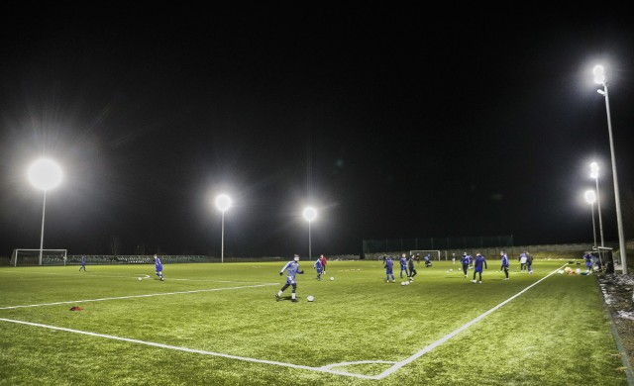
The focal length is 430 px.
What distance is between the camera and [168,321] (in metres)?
12.2

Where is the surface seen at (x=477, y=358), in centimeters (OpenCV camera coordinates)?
(291, 300, 779)

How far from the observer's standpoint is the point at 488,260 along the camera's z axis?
75.2 metres

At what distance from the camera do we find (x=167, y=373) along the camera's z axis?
6969mm

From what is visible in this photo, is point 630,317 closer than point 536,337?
No

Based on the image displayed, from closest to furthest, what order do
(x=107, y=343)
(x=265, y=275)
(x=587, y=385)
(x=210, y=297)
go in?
(x=587, y=385) → (x=107, y=343) → (x=210, y=297) → (x=265, y=275)

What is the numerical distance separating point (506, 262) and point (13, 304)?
28.1 m

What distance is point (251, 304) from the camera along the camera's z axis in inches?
631

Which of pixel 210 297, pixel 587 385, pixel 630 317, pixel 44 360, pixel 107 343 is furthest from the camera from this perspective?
pixel 210 297

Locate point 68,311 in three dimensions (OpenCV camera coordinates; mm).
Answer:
(-8130, 3878, 14086)

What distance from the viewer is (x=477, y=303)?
16.1 meters

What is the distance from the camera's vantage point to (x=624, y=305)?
14445 millimetres

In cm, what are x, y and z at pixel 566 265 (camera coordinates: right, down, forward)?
(2908, 850, 5019)

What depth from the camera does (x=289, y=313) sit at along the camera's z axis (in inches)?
541

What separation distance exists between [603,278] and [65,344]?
30293 mm

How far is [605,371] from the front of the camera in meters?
6.91

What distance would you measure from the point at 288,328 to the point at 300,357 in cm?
318

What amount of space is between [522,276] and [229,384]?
101 feet

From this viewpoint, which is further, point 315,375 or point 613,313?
point 613,313

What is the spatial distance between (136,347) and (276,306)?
7081 millimetres

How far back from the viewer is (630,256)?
1325 inches

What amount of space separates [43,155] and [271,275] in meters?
43.0

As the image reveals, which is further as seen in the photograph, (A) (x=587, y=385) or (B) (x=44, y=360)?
(B) (x=44, y=360)
